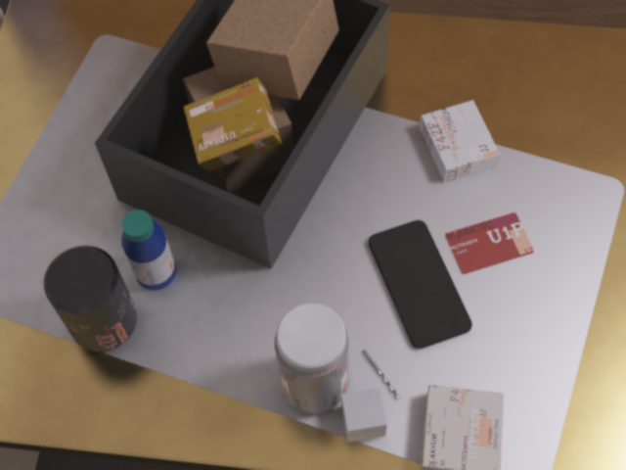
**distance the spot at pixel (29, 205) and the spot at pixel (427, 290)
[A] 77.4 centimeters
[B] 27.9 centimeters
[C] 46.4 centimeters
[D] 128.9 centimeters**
[C] 46.4 centimeters

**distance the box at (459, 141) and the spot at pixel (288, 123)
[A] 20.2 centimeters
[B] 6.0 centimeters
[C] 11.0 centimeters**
[A] 20.2 centimeters

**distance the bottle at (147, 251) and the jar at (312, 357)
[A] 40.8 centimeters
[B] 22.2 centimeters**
[B] 22.2 centimeters

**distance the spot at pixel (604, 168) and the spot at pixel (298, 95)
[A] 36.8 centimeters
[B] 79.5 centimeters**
[A] 36.8 centimeters

